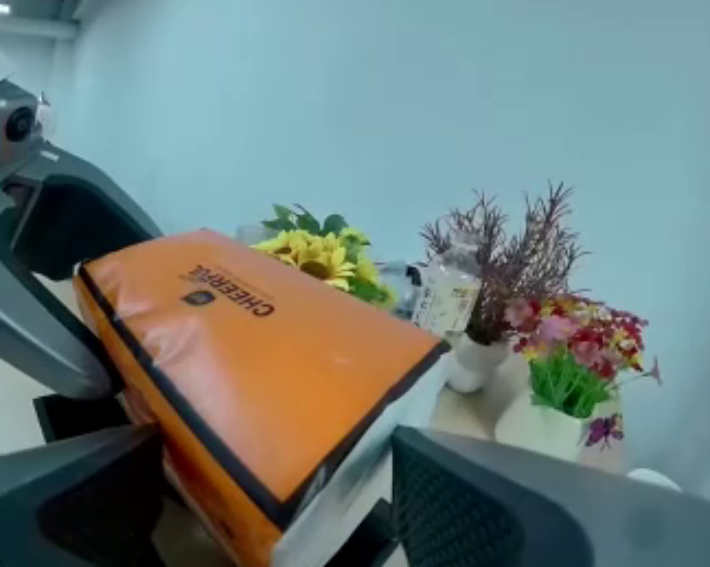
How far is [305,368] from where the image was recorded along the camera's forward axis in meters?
0.082

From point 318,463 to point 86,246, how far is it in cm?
18.9

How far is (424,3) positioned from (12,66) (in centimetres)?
530.1

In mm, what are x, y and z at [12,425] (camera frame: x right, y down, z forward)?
(-315, 144, 196)

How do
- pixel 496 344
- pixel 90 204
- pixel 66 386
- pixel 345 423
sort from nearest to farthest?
pixel 345 423 → pixel 66 386 → pixel 90 204 → pixel 496 344

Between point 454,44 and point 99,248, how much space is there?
87.7 cm

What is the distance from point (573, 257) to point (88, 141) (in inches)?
146.39

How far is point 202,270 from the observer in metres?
0.107

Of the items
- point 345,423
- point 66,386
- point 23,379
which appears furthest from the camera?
point 23,379

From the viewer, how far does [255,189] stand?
119.9cm

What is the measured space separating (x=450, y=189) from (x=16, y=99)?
0.818m

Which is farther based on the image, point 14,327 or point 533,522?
point 14,327

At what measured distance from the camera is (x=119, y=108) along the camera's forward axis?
1852 millimetres

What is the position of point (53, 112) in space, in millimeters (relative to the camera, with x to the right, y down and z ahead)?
(-1028, -609, 771)

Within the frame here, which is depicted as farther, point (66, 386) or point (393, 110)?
point (393, 110)

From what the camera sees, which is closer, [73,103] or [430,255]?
[430,255]

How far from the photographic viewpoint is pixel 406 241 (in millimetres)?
889

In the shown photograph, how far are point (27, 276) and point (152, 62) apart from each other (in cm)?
224.6

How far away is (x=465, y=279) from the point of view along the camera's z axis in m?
0.353

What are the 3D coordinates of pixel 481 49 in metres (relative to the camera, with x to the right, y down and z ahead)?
(0.316, -0.537, 0.672)

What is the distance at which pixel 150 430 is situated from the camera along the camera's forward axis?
0.078m

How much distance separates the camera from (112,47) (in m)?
1.853

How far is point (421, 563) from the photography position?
0.071 meters
